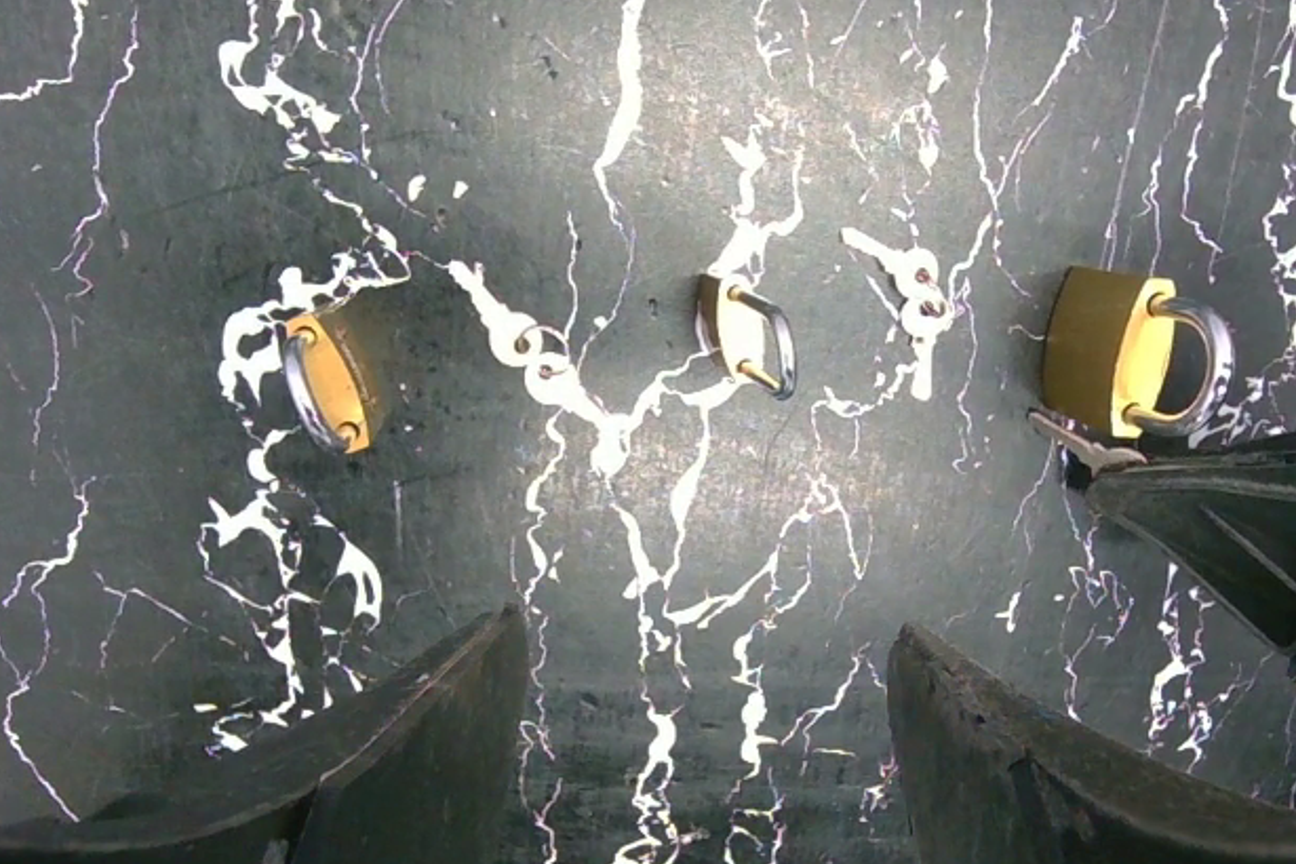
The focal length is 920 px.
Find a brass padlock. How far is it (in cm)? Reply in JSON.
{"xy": [1120, 312], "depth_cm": 26.9}
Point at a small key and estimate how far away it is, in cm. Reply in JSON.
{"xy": [1101, 460], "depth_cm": 31.0}
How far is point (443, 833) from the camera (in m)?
0.10
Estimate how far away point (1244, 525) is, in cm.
27.9
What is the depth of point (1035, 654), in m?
0.34
